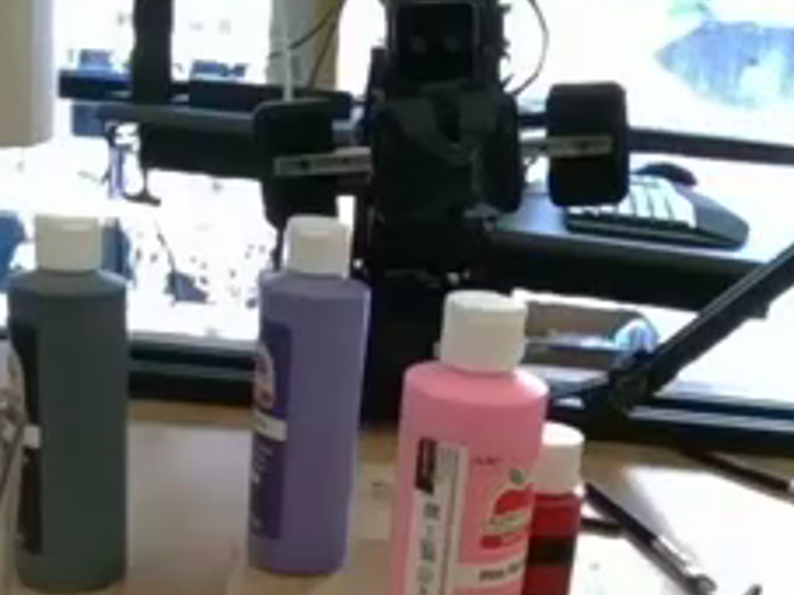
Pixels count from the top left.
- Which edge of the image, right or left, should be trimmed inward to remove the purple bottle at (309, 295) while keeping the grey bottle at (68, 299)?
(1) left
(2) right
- 2
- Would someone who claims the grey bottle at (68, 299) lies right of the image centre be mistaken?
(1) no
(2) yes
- 2
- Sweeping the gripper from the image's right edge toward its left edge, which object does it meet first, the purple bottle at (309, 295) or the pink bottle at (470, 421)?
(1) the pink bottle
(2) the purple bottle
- 1
